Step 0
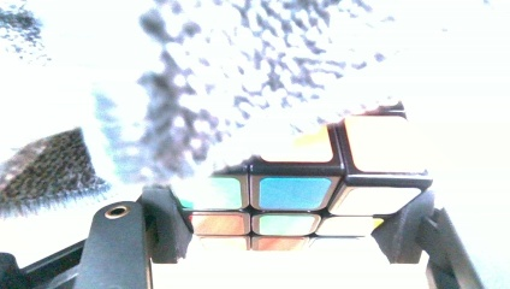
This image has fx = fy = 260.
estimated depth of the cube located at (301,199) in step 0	6.7 cm
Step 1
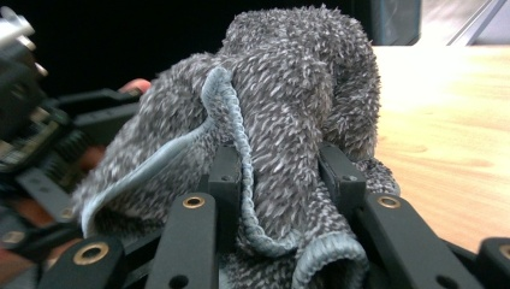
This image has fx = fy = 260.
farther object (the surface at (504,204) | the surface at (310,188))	the surface at (504,204)
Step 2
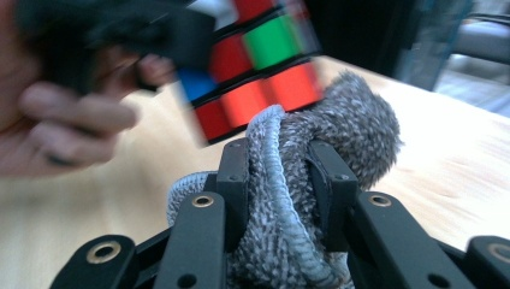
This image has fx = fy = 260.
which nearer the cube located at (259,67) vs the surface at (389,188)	the cube located at (259,67)
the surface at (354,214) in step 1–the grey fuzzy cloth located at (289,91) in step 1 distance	4.1 cm
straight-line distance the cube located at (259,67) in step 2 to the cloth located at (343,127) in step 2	4.2 cm
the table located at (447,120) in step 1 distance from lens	28.7 cm
